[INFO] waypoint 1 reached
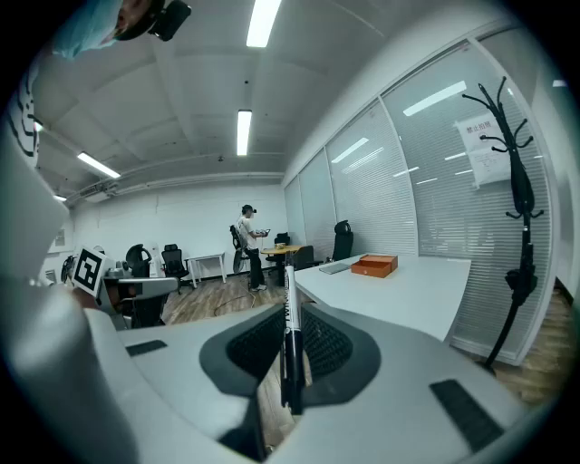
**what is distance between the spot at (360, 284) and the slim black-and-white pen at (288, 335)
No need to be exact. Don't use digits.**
Seventy-five centimetres.

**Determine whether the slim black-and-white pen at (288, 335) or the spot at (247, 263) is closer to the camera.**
The slim black-and-white pen at (288, 335).

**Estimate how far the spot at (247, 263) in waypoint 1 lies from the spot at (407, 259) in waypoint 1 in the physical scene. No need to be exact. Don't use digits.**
Three hundred seventy centimetres.

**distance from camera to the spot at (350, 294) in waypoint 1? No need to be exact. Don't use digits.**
Sixty-one centimetres.

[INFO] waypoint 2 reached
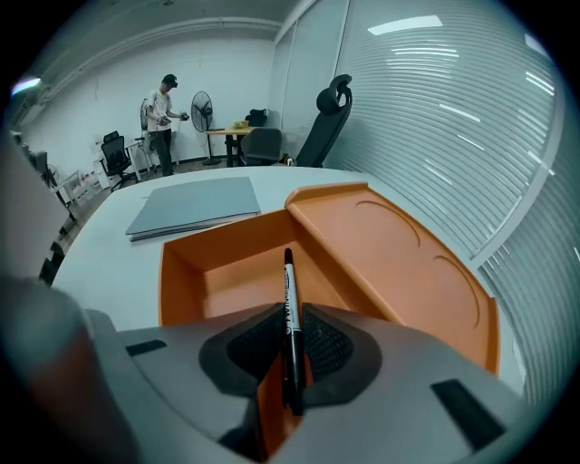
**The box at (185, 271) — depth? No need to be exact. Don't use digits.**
Eleven centimetres.

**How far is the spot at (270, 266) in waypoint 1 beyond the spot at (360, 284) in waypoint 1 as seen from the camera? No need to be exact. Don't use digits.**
Three hundred twenty-six centimetres.

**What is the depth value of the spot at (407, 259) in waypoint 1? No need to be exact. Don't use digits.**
Ninety-five centimetres.

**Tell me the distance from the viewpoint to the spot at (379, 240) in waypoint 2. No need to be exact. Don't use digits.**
Eleven centimetres.

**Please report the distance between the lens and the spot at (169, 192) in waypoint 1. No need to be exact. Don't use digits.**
Three hundred sixteen centimetres.

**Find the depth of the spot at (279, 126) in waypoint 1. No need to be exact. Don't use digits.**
Two hundred eighty-seven centimetres.

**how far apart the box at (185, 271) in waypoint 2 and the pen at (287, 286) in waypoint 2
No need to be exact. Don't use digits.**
Ten centimetres.

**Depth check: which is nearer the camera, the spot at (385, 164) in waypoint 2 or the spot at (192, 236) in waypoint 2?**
The spot at (192, 236) in waypoint 2.

